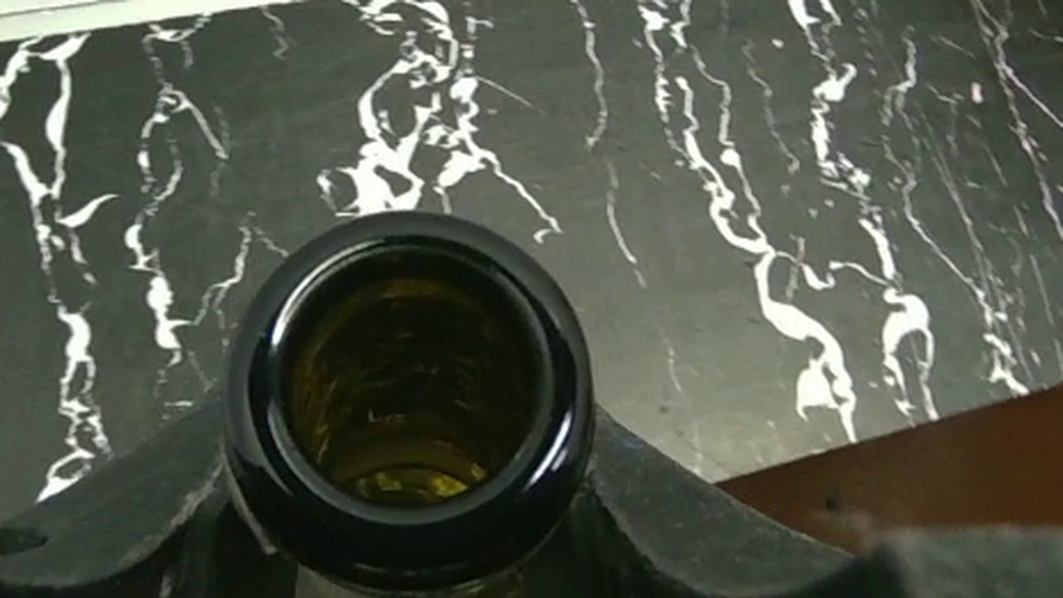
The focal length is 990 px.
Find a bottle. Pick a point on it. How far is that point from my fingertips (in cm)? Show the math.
Where the fingertips would meet: pixel (408, 361), depth ≈ 14.9 cm
Bottle: pixel (411, 360), depth ≈ 11.7 cm
Forward = object depth - fingertip depth = 11.7 - 14.9 = -3.2 cm
Right of the fingertips ≈ 0.1 cm
Down from the fingertips ≈ -0.4 cm
Total distance = sqrt(forward^2 + right^2 + down^2) = sqrt((-3.2)^2 + 0.1^2 + (-0.4)^2) = 3.2 cm
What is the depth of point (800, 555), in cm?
7.6
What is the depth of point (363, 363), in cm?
11.5
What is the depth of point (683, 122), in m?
0.410
